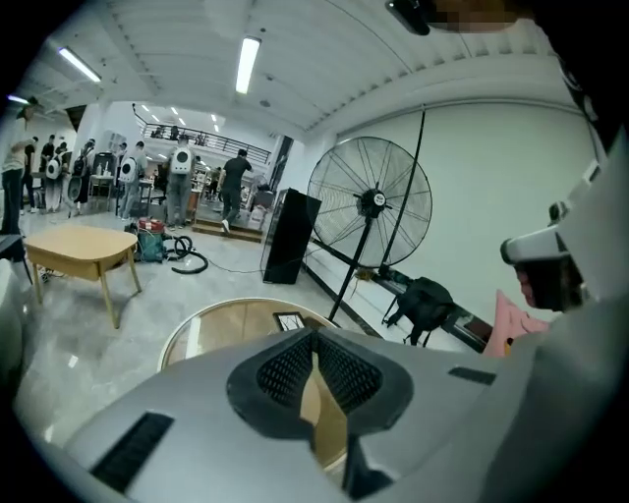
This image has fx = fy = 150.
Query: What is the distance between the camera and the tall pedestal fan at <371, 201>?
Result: It's roughly 2.9 ft from the lens.
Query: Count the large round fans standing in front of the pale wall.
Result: There is one large round fan.
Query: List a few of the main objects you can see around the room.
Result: Wooden tables, a large fan, a tall black box, a black bag, a hose
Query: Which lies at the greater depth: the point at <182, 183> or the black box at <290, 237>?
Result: the point at <182, 183>
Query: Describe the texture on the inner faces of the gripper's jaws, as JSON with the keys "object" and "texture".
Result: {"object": "gripper jaws", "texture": "black mesh or lattice"}
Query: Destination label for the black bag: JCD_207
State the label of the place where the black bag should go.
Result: The black bag should go to JCD_207.
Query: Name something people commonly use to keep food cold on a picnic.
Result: An ice pack
